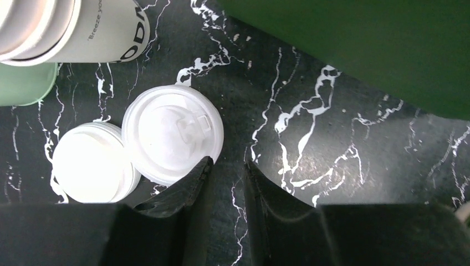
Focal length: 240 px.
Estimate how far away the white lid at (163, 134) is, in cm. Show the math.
Real span ≈ 8.9 cm
Edge pixels: (130, 152), (215, 107)
Span in the image = √((215 - 130)² + (152 - 107)²) = 96 px
Distance = focal length · real span / span in the image = 240 · 8.9 / 96 = 22.2 cm
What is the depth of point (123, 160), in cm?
23.9
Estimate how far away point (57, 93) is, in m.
0.26
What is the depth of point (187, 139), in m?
0.22
